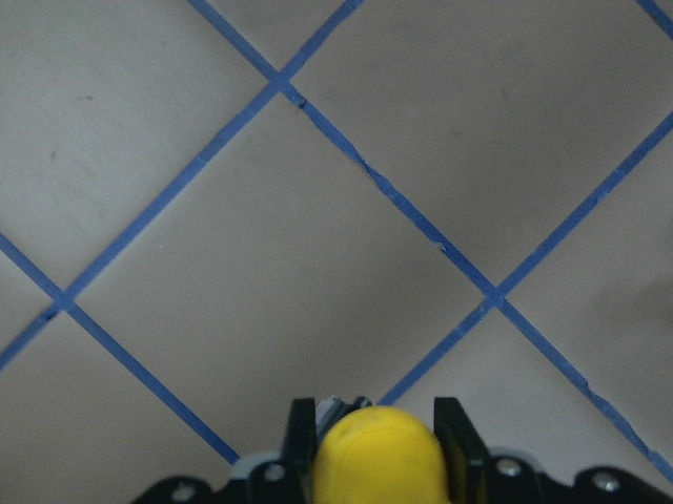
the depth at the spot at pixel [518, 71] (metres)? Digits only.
0.373

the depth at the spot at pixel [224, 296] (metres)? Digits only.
0.383

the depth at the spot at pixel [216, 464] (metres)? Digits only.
0.393

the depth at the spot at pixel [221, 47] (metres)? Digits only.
0.369

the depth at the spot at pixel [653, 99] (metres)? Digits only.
0.376

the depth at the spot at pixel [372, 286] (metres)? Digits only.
0.384

